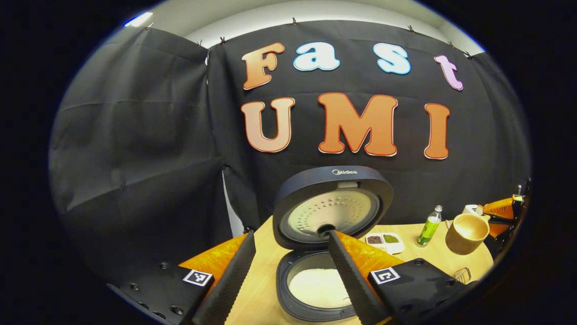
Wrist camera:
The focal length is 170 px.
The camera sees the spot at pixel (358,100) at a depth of 62.5 cm.
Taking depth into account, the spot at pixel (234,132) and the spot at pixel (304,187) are 90.2 cm apart.
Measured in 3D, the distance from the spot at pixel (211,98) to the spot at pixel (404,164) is 120.2 cm.
